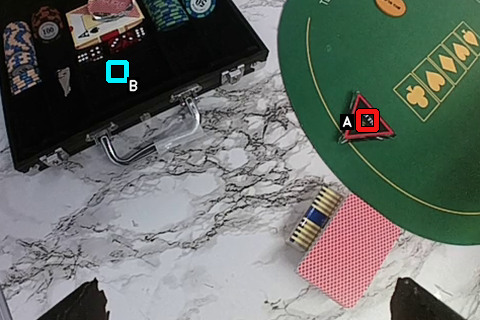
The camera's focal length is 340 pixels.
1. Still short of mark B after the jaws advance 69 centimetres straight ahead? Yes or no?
no
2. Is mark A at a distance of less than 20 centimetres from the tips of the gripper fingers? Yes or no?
no
